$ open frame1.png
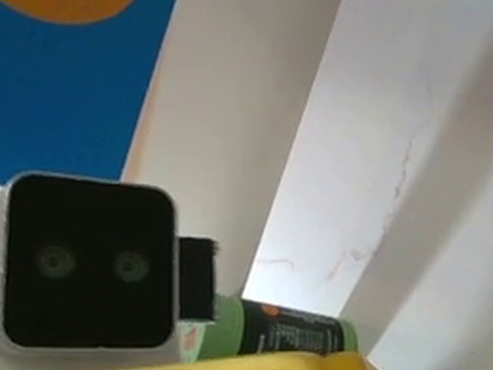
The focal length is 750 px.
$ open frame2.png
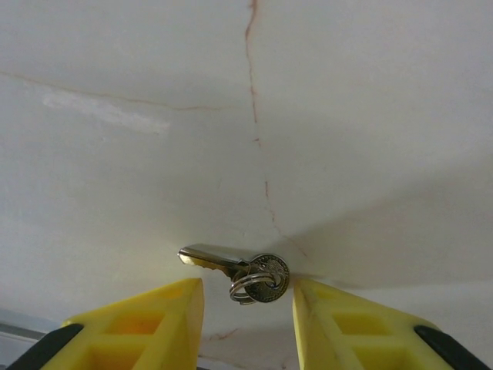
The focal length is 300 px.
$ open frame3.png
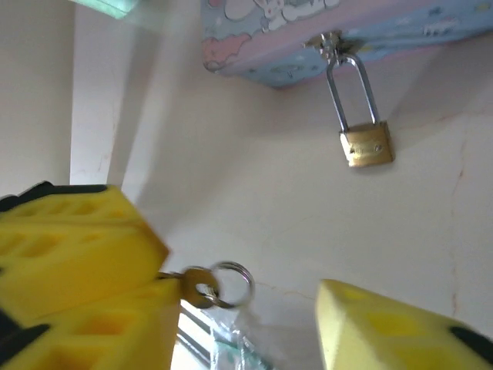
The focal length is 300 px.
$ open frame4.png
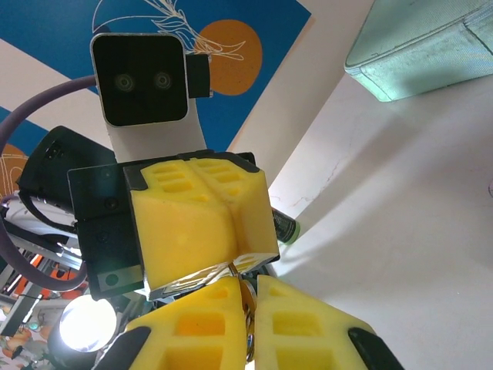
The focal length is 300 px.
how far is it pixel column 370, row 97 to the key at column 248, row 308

0.569 m

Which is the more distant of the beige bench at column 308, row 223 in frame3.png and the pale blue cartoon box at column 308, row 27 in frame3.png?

the beige bench

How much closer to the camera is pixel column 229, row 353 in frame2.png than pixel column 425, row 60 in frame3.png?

0.066 m

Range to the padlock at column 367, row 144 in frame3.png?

0.191 m

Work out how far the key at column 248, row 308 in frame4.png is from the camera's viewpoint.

0.073 m

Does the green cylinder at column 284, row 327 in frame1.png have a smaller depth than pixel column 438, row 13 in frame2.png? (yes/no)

no

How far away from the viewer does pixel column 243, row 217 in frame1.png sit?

0.730 m

